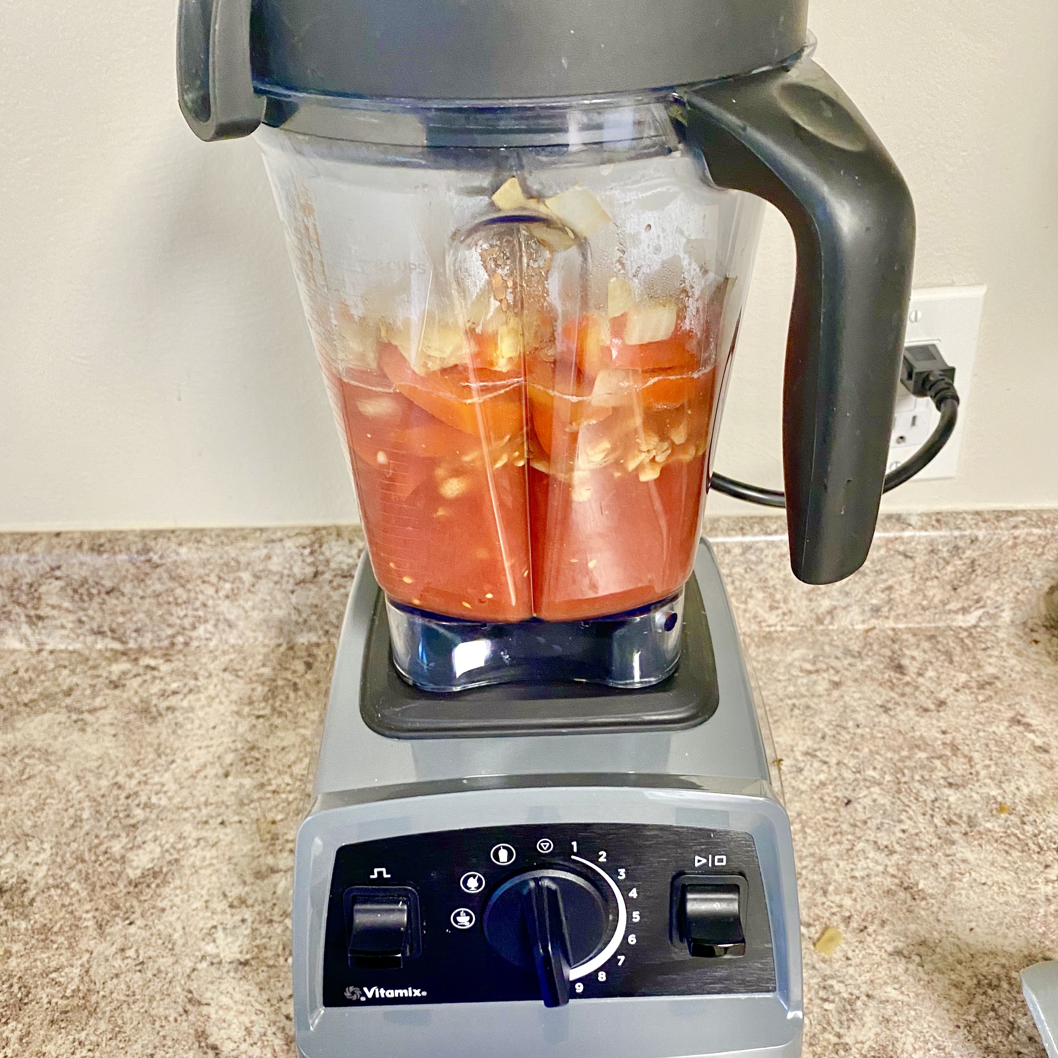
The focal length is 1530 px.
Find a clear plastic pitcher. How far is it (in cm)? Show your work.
Pixel: (522, 349)
Endpoints: (450, 112), (581, 616)
Size in the image = sqrt((581 - 450)^2 + (616 - 112)^2) = 521 px
Physical size ≈ 20.7 cm
Depth = focal length * physical size / size in the image = 1530 * 20.7 / 521 = 60.8 cm
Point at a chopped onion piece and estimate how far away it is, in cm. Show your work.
Pixel: (579, 210)
Endpoints: (545, 199), (605, 224)
Size in the image = sqrt((605 - 545)^2 + (224 - 199)^2) = 65 px
Physical size ≈ 2.4 cm
Depth = focal length * physical size / size in the image = 1530 * 2.4 / 65 = 56.5 cm
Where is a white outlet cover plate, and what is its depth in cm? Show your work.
Pixel: (957, 350)
Endpoints: (917, 479), (953, 287)
Size in the image = sqrt((953 - 917)^2 + (479 - 287)^2) = 195 px
Physical size ≈ 10.7 cm
Depth = focal length * physical size / size in the image = 1530 * 10.7 / 195 = 84.0 cm
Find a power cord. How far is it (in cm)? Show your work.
Pixel: (912, 379)
Endpoints: (747, 502), (954, 385)
Size in the image = sqrt((954 - 747)^2 + (502 - 385)^2) = 238 px
Physical size ≈ 12.8 cm
Depth = focal length * physical size / size in the image = 1530 * 12.8 / 238 = 82.3 cm
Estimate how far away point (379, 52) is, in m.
0.52
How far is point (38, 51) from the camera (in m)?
0.75
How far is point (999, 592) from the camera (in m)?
0.91
